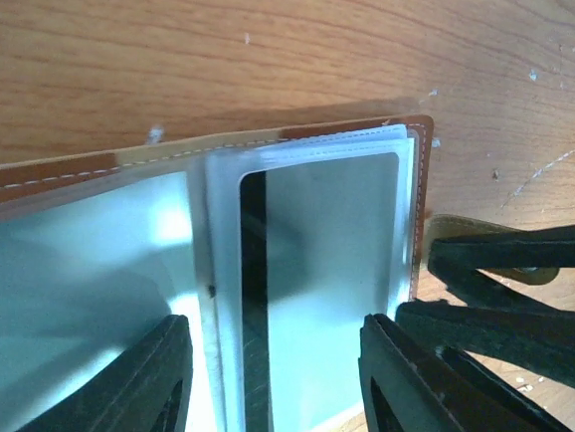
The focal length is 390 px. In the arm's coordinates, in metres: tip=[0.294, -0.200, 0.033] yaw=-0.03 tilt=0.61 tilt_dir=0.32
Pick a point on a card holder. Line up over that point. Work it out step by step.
Card holder: at (44, 180)
Spot straight below the gripper: (257, 323)
Gap right in the image: about -0.043 m
Gap up in the image: about 0.042 m
Image right, in the arm's axes = (cos(yaw), sin(yaw)) = (cos(-0.03), sin(-0.03)) = (1.000, -0.030)
Image up, in the arm's axes = (-sin(yaw), cos(yaw)) = (0.030, 1.000)
Move = gap right * image right + gap up * image up = -0.043 * (1.000, -0.030) + 0.042 * (0.030, 1.000) = (-0.042, 0.043) m
Goal = tip + move = (0.294, -0.200) + (-0.042, 0.043) = (0.252, -0.157) m
Length of the move = sqrt((-0.042)^2 + 0.043^2) = 0.060 m
Lined up before moving (within 0.02 m)? 0.060 >= 0.02, so no
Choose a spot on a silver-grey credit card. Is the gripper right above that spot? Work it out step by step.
Silver-grey credit card: at (327, 275)
Spot straight below the gripper: (257, 323)
Gap right in the image: about 0.024 m
Gap up in the image: about 0.008 m
Image right, in the arm's axes = (cos(yaw), sin(yaw)) = (cos(-0.03), sin(-0.03)) = (1.000, -0.030)
Image up, in the arm's axes = (-sin(yaw), cos(yaw)) = (0.030, 1.000)
Move = gap right * image right + gap up * image up = 0.024 * (1.000, -0.030) + 0.008 * (0.030, 1.000) = (0.024, 0.007) m
Goal = tip + move = (0.294, -0.200) + (0.024, 0.007) = (0.318, -0.193) m
Length of the move = sqrt(0.024^2 + 0.007^2) = 0.025 m
Lined up (within 0.02 m)? 0.025 >= 0.02, so no
